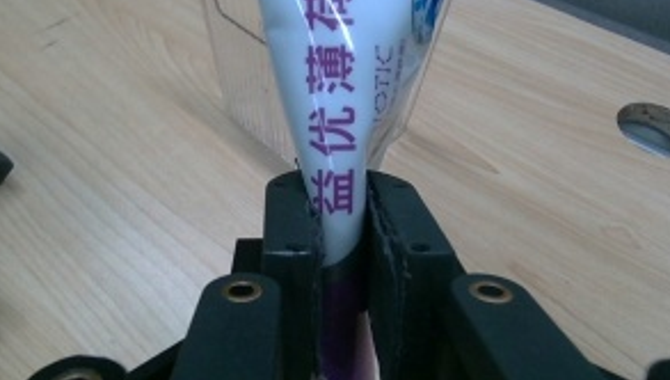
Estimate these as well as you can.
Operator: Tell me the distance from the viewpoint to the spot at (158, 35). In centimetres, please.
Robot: Around 37.5 cm.
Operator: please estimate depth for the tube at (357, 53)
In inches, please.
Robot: Maybe 3.2 in.
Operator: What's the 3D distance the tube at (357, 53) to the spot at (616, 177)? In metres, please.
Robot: About 0.288 m.
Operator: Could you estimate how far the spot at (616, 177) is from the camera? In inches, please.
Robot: The camera is 12.5 in from the spot at (616, 177).
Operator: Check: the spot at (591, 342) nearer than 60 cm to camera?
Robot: Yep
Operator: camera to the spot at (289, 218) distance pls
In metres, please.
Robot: 0.084 m, roughly.
